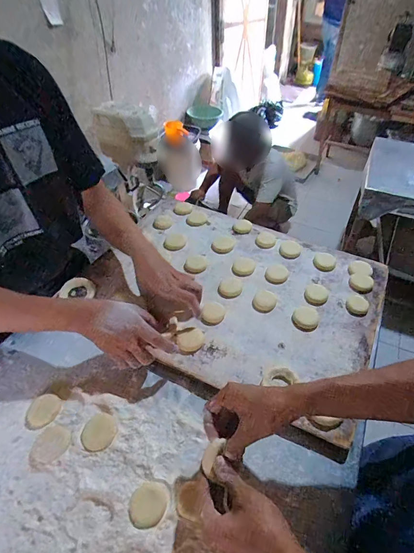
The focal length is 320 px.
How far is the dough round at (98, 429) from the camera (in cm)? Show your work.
Endpoints: (98, 412), (98, 451)
Actual span ≈ 5.8 cm
Span in pixels = 451 − 412 = 39 px
Distance = focal length × actual span ÷ span in pixels = 320 × 5.8 ÷ 39 = 47.6 cm
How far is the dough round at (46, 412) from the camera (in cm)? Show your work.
Endpoints: (54, 394), (29, 429)
Actual span ≈ 6.7 cm
Span in pixels = √((54 − 29)² + (429 − 394)²) = 43 px
Distance = focal length × actual span ÷ span in pixels = 320 × 6.7 ÷ 43 = 49.9 cm
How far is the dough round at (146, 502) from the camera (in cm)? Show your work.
Endpoints: (149, 481), (149, 528)
Actual span ≈ 6.2 cm
Span in pixels = 528 − 481 = 47 px
Distance = focal length × actual span ÷ span in pixels = 320 × 6.2 ÷ 47 = 42.2 cm
